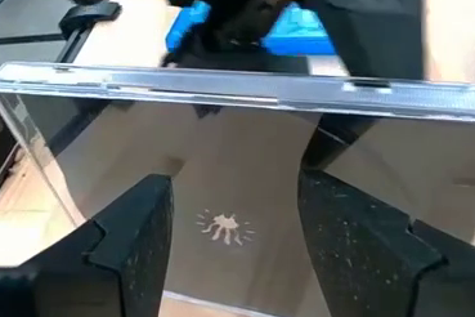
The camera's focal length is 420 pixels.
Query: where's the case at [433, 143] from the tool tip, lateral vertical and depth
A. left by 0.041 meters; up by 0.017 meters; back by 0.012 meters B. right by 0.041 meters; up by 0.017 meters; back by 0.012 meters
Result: B. right by 0.041 meters; up by 0.017 meters; back by 0.012 meters
